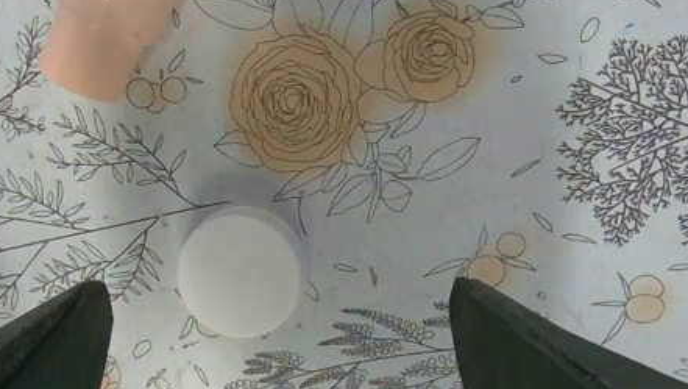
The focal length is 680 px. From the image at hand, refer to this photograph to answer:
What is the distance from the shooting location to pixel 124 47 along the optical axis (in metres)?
0.18

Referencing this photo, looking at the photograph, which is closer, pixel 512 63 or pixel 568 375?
pixel 568 375

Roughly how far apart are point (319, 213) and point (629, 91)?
95mm

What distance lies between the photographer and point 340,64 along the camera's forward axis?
20.1 centimetres

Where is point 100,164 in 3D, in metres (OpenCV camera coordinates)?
(-0.078, -0.010, 0.210)

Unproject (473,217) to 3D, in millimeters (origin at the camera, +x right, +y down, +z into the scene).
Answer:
(38, 7, 207)

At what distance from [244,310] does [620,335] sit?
0.374ft

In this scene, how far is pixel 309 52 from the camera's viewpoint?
20.1cm

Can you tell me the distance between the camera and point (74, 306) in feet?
0.40

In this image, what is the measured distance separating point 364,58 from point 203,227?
69 millimetres

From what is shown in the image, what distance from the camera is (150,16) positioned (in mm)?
180

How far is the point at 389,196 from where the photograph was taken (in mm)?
207

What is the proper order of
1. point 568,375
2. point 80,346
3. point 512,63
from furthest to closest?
point 512,63, point 80,346, point 568,375

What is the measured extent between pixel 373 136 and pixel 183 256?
0.07m

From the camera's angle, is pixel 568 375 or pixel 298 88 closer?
pixel 568 375

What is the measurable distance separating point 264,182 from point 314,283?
3.6 centimetres

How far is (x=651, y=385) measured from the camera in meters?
0.09

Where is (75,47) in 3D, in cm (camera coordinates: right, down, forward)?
(-7.3, -4.0, 17.8)

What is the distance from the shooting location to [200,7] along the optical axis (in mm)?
200

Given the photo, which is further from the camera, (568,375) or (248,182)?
(248,182)

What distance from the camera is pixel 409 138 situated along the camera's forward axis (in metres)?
0.20

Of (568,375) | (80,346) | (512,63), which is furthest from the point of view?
(512,63)
